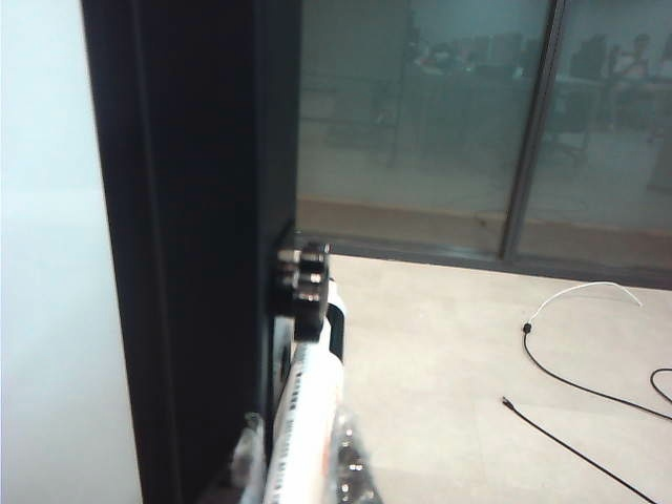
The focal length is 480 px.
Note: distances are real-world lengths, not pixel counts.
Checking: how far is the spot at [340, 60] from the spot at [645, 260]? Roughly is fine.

About 1.6 m apart.

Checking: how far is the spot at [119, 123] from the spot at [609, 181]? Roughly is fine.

About 2.3 m apart.

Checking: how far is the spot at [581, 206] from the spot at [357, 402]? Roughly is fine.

About 1.4 m apart.

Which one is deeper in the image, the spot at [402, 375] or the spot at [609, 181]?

The spot at [609, 181] is further away.

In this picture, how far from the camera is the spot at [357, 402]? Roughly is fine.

Around 1.4 m.

